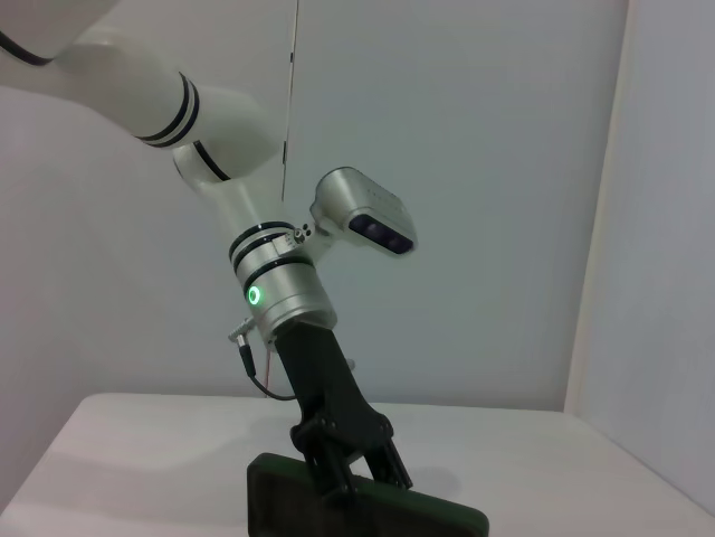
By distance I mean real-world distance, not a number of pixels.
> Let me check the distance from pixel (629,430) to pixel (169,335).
Estimated: 50.7 cm.
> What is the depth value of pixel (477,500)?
The depth is 56.0 cm.
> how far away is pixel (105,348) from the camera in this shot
Estimated at 76.8 cm.
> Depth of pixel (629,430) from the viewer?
Roughly 69.8 cm from the viewpoint.
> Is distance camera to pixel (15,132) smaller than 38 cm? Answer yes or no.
No.
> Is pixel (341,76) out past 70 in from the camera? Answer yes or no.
No.
